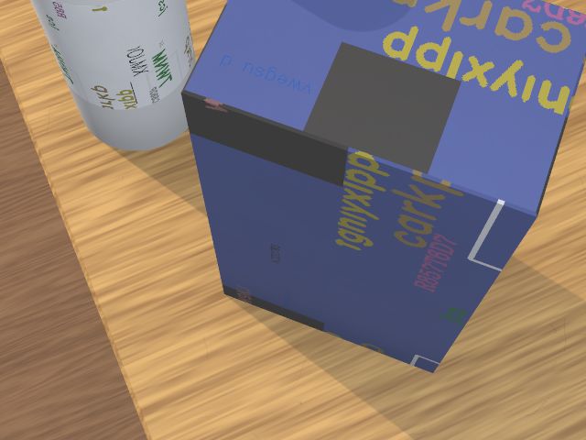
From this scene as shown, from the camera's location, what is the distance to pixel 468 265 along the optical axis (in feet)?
0.882

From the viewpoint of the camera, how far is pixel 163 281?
1.325ft

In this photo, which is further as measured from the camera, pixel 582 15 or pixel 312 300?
pixel 312 300

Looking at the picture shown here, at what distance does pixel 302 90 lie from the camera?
9.38 inches

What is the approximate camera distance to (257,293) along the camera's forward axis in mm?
380

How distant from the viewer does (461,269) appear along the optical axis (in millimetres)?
274

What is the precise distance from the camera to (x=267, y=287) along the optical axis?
1.202 ft

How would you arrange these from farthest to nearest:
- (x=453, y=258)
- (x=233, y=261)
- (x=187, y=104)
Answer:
(x=233, y=261)
(x=453, y=258)
(x=187, y=104)

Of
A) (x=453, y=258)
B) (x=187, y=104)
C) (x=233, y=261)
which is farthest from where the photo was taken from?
(x=233, y=261)

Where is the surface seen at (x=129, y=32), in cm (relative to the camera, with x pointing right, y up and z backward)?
(-6.2, 7.2, -34.2)

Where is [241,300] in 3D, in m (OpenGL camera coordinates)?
(-0.023, -0.036, -0.399)

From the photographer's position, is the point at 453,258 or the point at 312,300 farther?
the point at 312,300

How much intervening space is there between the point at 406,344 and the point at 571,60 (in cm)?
15.6

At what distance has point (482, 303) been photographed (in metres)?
0.401

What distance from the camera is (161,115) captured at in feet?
1.330

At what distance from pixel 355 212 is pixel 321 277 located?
69 millimetres

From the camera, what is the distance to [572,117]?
0.437 m

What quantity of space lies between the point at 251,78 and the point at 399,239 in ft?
0.228

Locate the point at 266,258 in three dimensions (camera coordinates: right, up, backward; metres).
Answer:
(-0.010, -0.014, -0.334)

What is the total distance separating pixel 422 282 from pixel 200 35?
0.705ft

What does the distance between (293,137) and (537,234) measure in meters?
0.212

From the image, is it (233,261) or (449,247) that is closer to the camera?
(449,247)

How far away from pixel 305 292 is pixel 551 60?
14.8 centimetres
